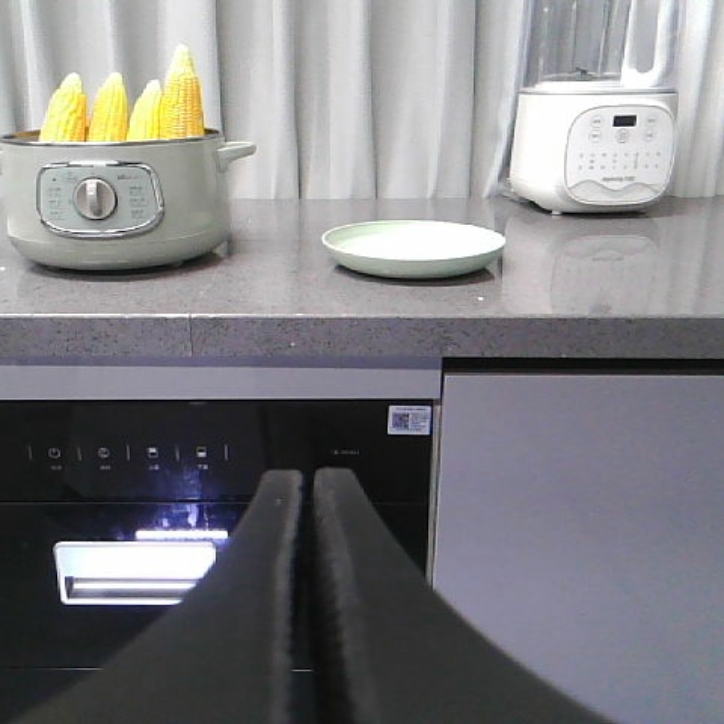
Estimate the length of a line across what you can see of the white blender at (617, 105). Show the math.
Real size: about 21.0 cm
Edge pixels: (517, 104), (674, 107)
Size in pixels = sqrt((674 - 517)^2 + (107 - 104)^2) = 157 px
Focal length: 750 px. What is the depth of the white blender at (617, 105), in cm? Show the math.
Depth = focal length * real size / size in pixels = 750 * 21.0 / 157 = 100.3 cm
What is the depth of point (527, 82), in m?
1.195
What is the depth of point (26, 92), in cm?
123.3
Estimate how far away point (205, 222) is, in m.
0.799
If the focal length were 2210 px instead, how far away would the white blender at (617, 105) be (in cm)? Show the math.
Depth = focal length * real size / size in pixels = 2210 * 21.0 / 157 = 295.6 cm
